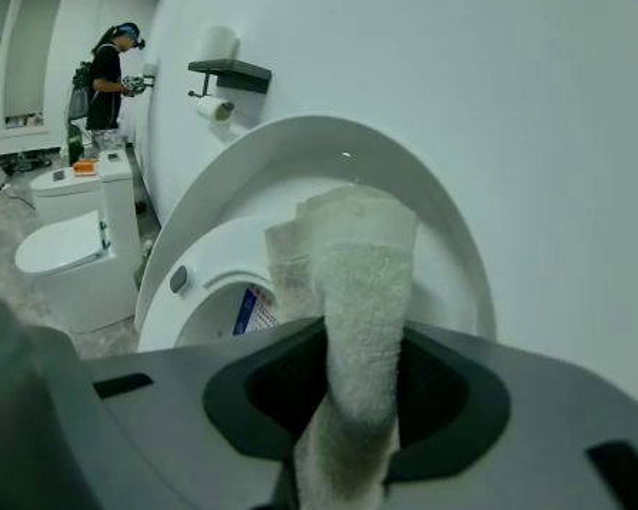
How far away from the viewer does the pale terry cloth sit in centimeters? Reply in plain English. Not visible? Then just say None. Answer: Approximately 8.6 cm.
